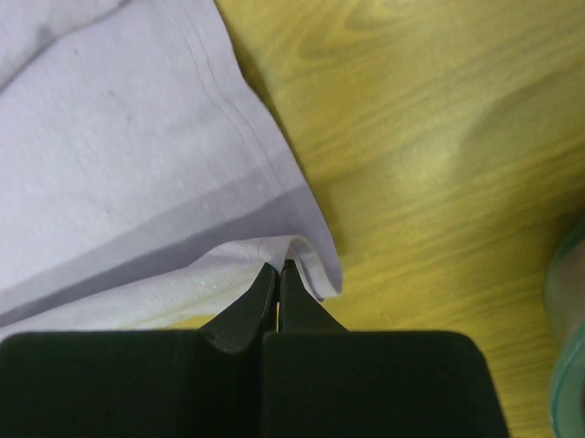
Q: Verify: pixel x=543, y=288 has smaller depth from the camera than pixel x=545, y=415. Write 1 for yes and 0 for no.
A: 1
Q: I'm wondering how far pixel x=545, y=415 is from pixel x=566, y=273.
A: ~13.5cm
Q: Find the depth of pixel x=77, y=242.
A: It's roughly 22.1cm from the lens.
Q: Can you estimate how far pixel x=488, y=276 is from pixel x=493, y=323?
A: Looks like 3.5cm.
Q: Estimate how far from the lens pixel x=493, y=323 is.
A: Looks like 21.0cm.
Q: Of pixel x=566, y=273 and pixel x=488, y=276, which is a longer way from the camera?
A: I'd go with pixel x=488, y=276.
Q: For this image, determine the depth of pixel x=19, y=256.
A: Roughly 23.1cm.
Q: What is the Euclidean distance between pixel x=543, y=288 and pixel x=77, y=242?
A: Straight line: 27.3cm.
